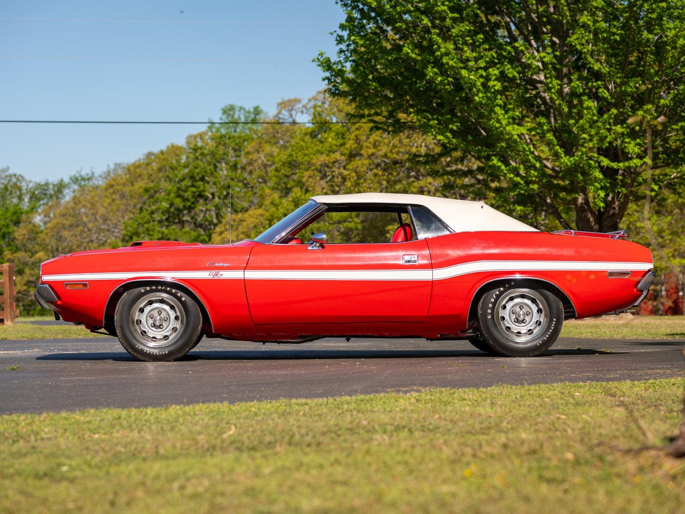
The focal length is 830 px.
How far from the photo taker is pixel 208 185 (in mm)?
58533

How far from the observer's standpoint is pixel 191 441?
4.11 m

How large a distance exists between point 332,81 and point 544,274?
1578 cm

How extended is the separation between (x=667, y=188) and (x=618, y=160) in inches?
116

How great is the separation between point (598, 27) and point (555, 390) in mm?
15093

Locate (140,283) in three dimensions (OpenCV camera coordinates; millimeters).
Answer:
(-2047, 274, 8447)

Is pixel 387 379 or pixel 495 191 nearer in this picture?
pixel 387 379

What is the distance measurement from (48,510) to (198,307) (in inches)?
213

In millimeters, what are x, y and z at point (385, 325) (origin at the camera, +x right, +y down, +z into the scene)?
(429, 685, 8345)

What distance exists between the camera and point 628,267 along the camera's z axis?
8.64m

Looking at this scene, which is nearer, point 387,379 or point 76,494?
point 76,494

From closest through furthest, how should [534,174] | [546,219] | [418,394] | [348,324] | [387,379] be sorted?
[418,394] < [387,379] < [348,324] < [534,174] < [546,219]

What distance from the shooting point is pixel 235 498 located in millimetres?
3024

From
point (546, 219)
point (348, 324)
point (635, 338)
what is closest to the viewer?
point (348, 324)

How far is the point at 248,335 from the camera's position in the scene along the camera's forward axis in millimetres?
8520

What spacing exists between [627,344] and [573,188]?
33.7 feet

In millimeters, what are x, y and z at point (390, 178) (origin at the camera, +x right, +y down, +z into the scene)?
(2216, -3591, 38351)

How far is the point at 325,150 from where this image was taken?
4575cm

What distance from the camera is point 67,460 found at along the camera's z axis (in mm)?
3742

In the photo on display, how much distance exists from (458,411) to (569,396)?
3.35ft

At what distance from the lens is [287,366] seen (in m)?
8.03

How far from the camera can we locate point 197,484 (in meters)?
3.23

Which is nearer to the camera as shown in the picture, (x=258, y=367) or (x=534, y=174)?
(x=258, y=367)
